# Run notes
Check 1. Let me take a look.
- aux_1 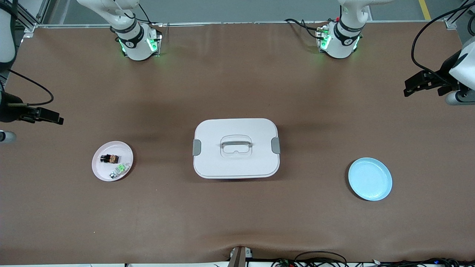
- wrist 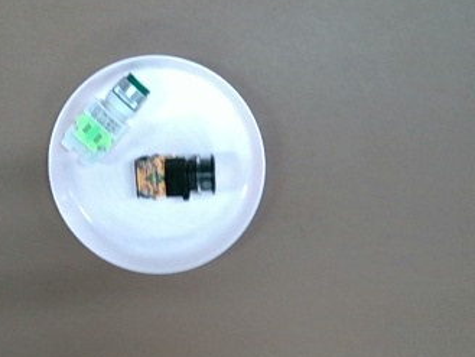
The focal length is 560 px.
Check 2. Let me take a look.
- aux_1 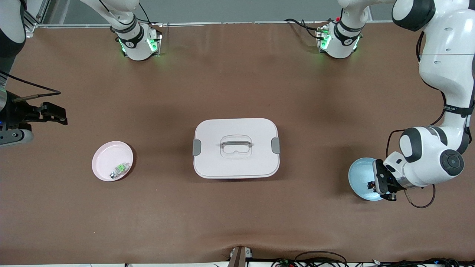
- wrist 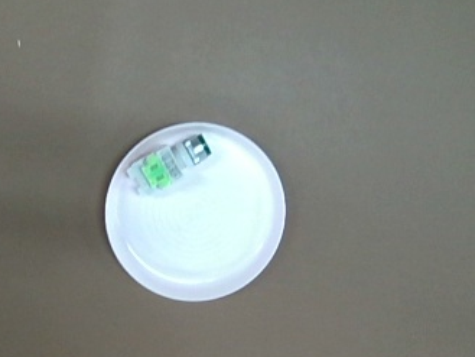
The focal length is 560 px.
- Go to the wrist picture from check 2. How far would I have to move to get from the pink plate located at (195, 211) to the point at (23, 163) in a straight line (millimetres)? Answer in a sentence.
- I get 183 mm.
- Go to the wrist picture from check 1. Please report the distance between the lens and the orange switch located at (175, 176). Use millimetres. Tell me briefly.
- 466 mm, roughly.
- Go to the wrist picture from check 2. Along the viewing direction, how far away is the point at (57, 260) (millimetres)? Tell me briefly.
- About 571 mm from the camera.
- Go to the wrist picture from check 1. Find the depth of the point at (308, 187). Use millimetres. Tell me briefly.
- Looks like 503 mm.
